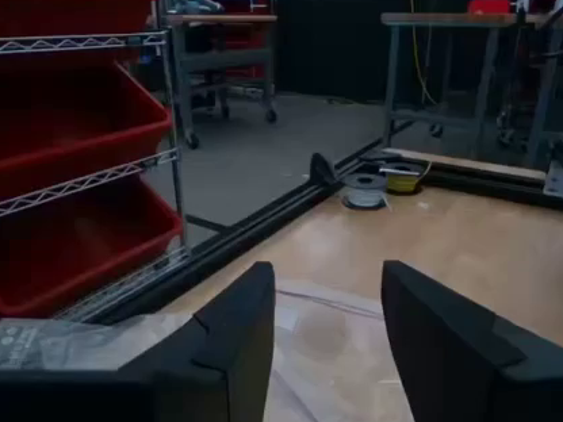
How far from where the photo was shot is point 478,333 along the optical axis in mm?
69

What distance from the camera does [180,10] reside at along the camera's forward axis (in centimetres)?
379.5

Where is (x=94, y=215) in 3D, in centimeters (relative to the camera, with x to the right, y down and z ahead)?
(-57.0, 1.4, 135.0)

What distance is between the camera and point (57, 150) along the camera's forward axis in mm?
1008

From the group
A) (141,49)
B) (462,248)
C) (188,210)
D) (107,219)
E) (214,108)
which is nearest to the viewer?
(462,248)

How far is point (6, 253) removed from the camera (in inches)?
43.73

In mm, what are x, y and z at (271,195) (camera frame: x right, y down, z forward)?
(-56, -90, 2529)

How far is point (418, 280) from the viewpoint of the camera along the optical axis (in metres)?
0.093

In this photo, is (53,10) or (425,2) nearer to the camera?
(53,10)

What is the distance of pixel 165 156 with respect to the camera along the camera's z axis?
1.301 m

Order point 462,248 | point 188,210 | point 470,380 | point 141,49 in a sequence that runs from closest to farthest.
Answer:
1. point 470,380
2. point 462,248
3. point 141,49
4. point 188,210

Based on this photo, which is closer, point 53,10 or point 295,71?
point 53,10

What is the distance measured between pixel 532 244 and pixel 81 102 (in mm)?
1214

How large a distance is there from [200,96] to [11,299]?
134.96 inches

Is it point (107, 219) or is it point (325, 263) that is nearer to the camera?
point (325, 263)

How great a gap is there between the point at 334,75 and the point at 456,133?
1.621m

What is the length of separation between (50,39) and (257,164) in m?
2.108

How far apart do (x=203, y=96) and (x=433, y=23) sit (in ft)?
7.797

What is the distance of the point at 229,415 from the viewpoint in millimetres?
61

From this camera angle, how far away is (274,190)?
2614 mm

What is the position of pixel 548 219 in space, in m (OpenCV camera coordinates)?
(0.368, 0.012, 0.590)

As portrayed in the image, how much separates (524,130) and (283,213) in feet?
10.978

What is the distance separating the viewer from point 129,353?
13.97 inches
